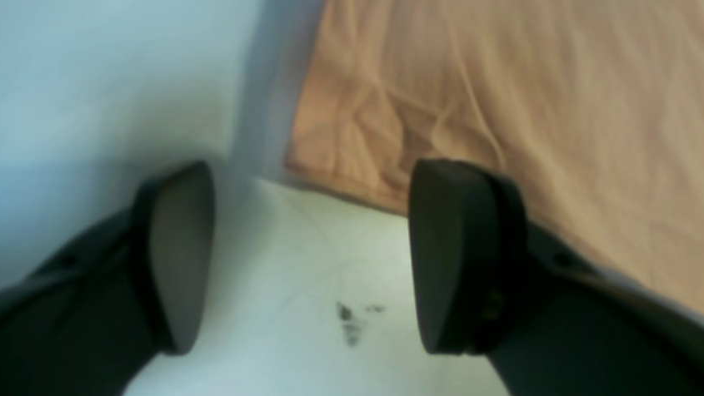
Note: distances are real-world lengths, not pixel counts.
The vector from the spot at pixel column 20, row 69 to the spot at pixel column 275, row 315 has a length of 0.09 m.
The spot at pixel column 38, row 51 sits 0.11 m from the camera.
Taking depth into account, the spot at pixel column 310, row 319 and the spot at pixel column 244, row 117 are 0.06 m apart.
